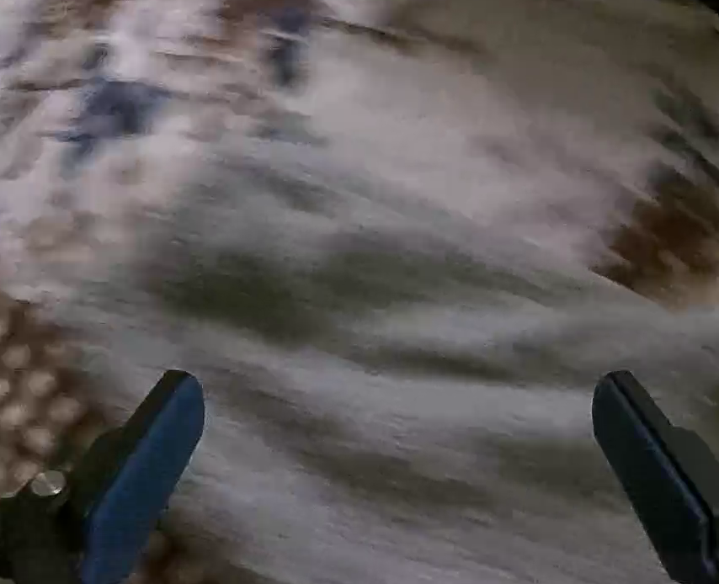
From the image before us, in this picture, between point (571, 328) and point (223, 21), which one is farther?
point (223, 21)

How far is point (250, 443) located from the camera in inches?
9.85

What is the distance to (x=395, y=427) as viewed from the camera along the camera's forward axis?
0.837 feet

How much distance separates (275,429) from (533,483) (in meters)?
0.14

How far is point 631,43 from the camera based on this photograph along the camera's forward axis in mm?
326

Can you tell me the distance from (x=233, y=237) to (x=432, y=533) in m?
0.19

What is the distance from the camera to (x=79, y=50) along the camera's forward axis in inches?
14.59

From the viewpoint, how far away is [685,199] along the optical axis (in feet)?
0.94

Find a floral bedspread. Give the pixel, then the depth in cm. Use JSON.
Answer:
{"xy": [190, 12], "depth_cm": 36.9}

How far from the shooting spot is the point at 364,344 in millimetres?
268

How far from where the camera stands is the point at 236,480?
24.1cm

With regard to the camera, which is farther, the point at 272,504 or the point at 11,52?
the point at 11,52

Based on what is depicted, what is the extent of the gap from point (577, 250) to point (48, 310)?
0.34 meters

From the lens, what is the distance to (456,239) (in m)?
0.29

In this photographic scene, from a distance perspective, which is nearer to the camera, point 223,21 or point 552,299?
point 552,299

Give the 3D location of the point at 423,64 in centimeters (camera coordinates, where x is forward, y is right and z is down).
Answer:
(33.1, 4.4, -16.0)

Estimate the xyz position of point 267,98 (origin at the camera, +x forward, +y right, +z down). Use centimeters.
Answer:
(33.2, -6.6, -13.4)

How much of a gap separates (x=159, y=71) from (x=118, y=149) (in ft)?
0.24
